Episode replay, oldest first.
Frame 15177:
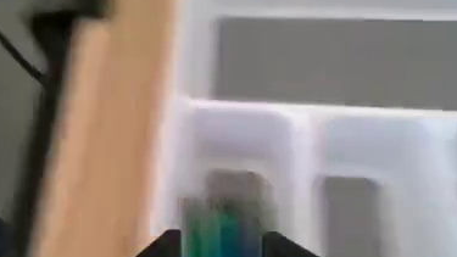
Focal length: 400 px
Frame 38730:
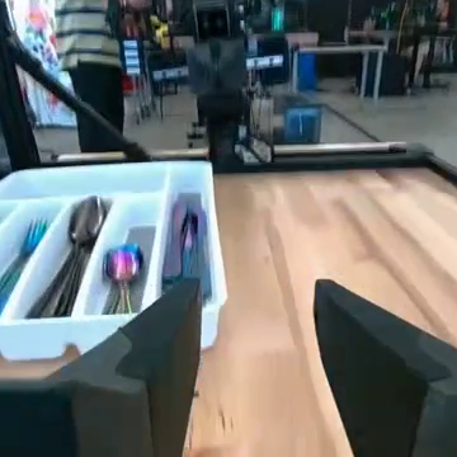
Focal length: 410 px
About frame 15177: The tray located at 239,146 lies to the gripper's right.
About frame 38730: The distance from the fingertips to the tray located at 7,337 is 26.4 centimetres.
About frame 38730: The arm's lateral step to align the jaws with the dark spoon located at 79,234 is 17.4 centimetres left.
